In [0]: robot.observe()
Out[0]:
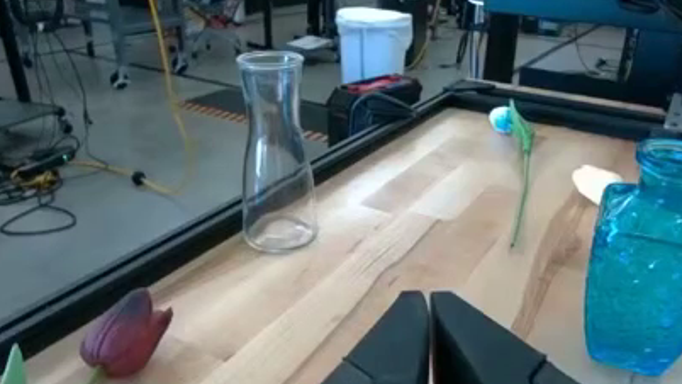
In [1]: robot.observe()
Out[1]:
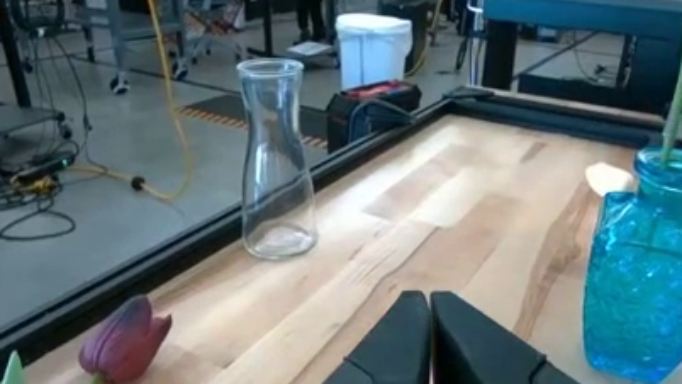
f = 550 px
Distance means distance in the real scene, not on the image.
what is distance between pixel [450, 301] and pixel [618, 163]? The Euclidean distance from pixel [450, 301] to pixel [618, 163] measures 60 cm.
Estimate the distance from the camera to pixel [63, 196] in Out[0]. Along the camera's viewing axis, pixel [63, 196] in Out[0] is 242 cm out.
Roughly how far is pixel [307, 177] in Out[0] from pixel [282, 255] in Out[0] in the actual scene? A straight line from pixel [307, 177] in Out[0] to pixel [282, 255] in Out[0] would be 6 cm long.
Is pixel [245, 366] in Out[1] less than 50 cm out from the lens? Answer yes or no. Yes
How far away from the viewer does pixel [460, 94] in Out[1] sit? The picture puts pixel [460, 94] in Out[1] at a depth of 81 cm.
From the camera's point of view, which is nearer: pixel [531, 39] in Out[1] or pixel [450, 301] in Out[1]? When pixel [531, 39] in Out[1] and pixel [450, 301] in Out[1] are compared by distance to the camera, the closer is pixel [450, 301] in Out[1].
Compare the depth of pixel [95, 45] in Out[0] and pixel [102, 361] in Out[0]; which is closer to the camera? Between pixel [102, 361] in Out[0] and pixel [95, 45] in Out[0], the nearer to the camera turns out to be pixel [102, 361] in Out[0].
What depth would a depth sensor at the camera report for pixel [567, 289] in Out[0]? The estimated depth of pixel [567, 289] in Out[0] from the camera is 38 cm.
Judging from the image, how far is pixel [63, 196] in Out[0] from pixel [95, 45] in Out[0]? The direct distance between pixel [63, 196] in Out[0] and pixel [95, 45] in Out[0] works out to 263 cm.
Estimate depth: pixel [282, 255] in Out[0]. Looking through the camera, pixel [282, 255] in Out[0] is about 42 cm away.
